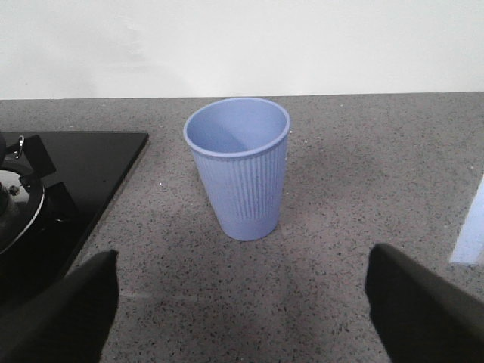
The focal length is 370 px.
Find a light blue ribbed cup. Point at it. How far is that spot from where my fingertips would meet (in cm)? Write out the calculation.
Where the fingertips would meet: pixel (247, 274), depth ≈ 11.7 cm
Light blue ribbed cup: pixel (236, 136), depth ≈ 32.4 cm
Forward = object depth - fingertip depth = 32.4 - 11.7 = 20.7 cm
Right of the fingertips ≈ -0.8 cm
Down from the fingertips ≈ -6.4 cm
Total distance = √(forward² + right² + down²) = √(20.7² + (-0.8)² + (-6.4)²) = 21.7 cm
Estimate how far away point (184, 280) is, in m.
0.309
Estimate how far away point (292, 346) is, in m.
0.258
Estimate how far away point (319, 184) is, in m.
0.384
